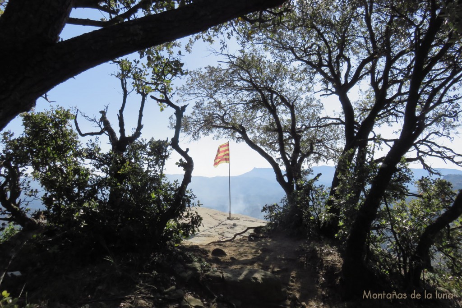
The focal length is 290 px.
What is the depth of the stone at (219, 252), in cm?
618.4
